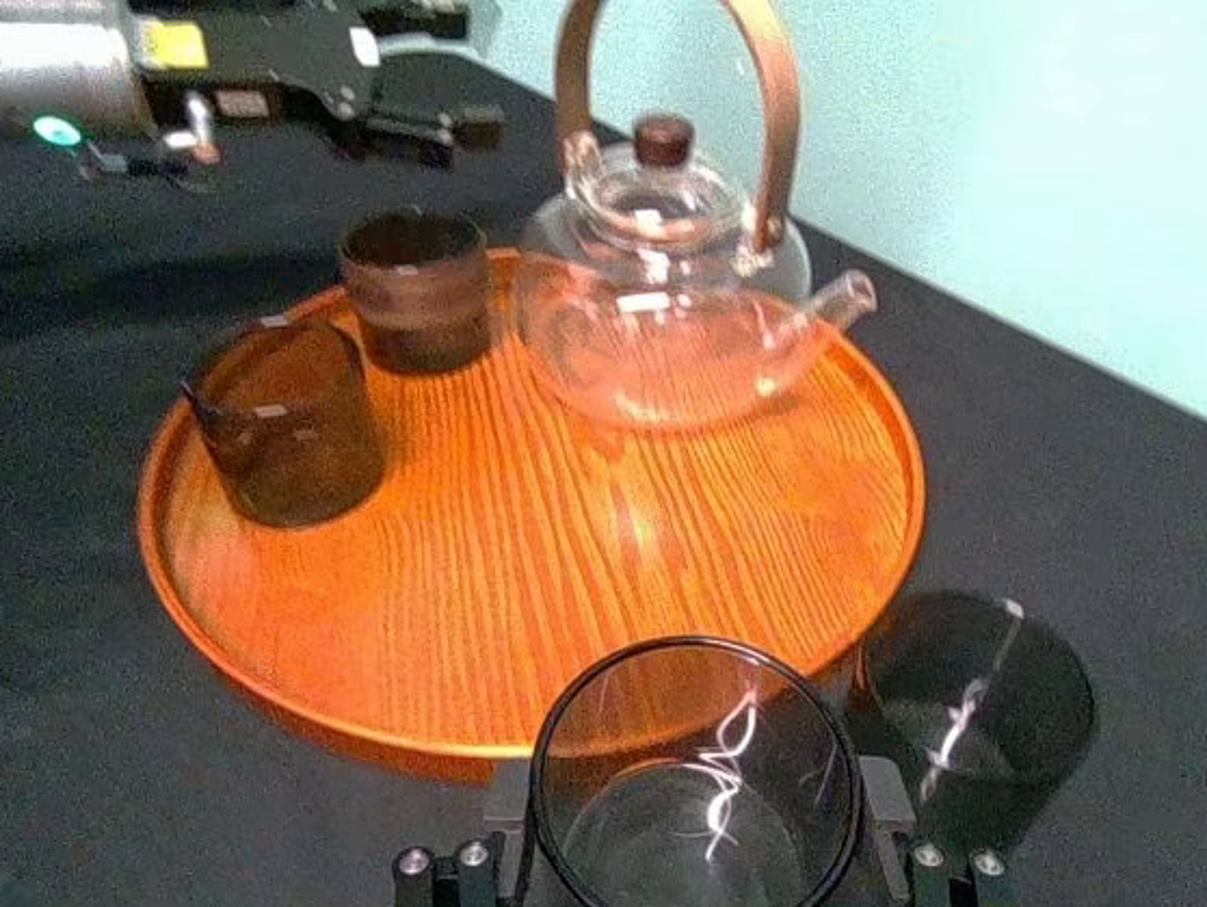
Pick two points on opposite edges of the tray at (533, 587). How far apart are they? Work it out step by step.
Real size ≈ 31.9 cm
Edge pixels: (161, 602), (895, 392)
Apparent size = √((895 − 161)² + (602 − 392)²) = 763 px
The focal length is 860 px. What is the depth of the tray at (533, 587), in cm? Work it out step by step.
Depth = focal length × real size / apparent size = 860 × 31.9 / 763 = 36.0 cm
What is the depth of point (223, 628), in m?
0.306
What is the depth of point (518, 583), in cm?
32.8
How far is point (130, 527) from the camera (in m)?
0.349
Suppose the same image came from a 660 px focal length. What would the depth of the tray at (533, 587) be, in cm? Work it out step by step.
Depth = focal length × real size / apparent size = 660 × 31.9 / 763 = 27.6 cm
